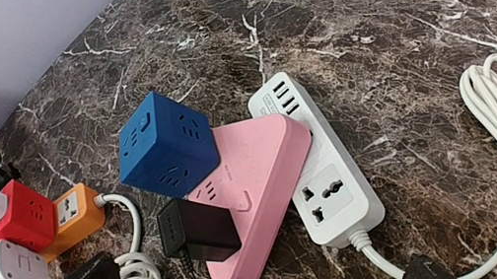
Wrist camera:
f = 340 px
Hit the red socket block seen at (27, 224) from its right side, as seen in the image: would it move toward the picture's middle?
no
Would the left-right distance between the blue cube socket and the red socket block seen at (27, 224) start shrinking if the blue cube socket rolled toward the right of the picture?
no
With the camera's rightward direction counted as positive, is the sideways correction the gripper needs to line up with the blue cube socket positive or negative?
negative
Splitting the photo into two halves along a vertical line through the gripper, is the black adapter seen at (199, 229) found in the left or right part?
left
